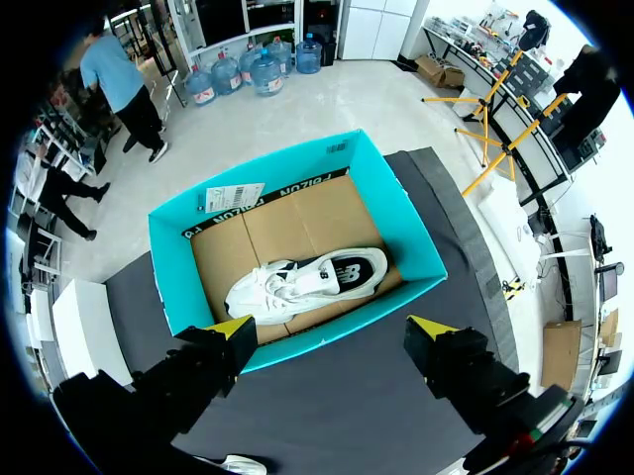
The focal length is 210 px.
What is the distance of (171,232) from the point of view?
31.3 cm

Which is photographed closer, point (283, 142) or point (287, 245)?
point (287, 245)

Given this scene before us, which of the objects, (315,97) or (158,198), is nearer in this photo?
(158,198)

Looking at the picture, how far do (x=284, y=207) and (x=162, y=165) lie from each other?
67.63 inches

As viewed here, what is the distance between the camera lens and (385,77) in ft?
5.868

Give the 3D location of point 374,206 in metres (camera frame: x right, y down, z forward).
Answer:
(0.085, -0.074, 0.403)

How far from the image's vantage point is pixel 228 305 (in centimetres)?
32.0

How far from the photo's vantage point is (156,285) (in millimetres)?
362

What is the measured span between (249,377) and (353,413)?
0.232 meters

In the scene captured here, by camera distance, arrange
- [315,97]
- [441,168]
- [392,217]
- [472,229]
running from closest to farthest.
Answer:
[392,217] < [472,229] < [441,168] < [315,97]

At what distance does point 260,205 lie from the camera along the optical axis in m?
0.422

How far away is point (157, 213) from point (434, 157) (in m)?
0.685

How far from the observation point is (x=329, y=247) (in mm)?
418

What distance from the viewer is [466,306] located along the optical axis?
1.362ft

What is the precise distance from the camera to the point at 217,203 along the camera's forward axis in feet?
1.103

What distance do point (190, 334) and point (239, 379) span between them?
387mm

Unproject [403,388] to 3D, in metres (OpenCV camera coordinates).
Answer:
(0.157, 0.318, 0.356)

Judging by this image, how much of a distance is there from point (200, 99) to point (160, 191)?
1.026 m

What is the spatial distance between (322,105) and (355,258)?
1720mm

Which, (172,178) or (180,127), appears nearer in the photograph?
(172,178)

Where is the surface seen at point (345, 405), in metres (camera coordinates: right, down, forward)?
(0.028, 0.339, 0.339)

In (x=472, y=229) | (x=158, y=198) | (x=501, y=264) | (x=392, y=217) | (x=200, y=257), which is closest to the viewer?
(x=392, y=217)

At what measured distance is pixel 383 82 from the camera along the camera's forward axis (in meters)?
1.748
